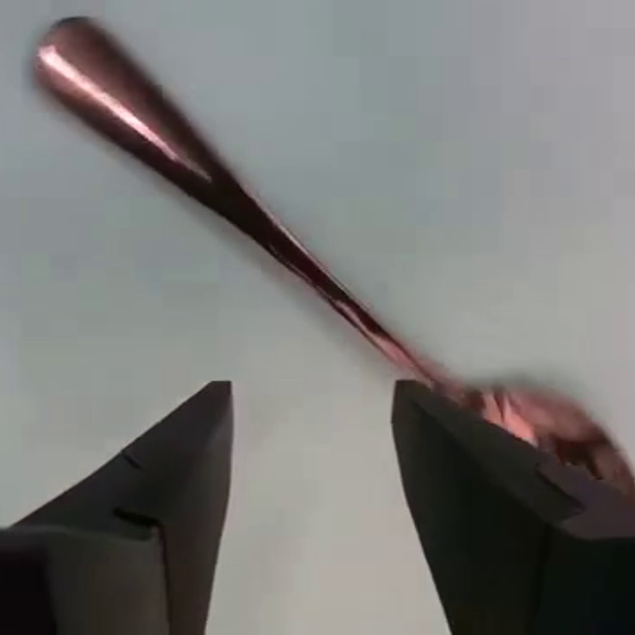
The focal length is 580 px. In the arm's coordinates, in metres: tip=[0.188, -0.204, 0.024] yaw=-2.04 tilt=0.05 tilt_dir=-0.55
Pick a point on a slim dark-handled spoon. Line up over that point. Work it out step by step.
Slim dark-handled spoon: pixel (311, 281)
Spot straight below the gripper: (317, 353)
Gap right in the picture ≈ -0.002 m
Gap up in the picture ≈ 0.018 m
Picture right, in the arm's axes = (cos(yaw), sin(yaw)) = (cos(-2.04), sin(-2.04)) = (-0.452, -0.892)
Picture up, in the arm's axes = (-sin(yaw), cos(yaw)) = (0.892, -0.452)
Move = gap right × picture right + gap up × picture up = -0.002 × (-0.452, -0.892) + 0.018 × (0.892, -0.452) = (0.017, -0.006) m
Goal = tip + move = (0.188, -0.204) + (0.017, -0.006) = (0.205, -0.210) m
Distance to move = √(0.017² + (-0.006)²) = 0.018 m
Lined up to begin with (within 0.02 m)? 0.018 < 0.02, so yes
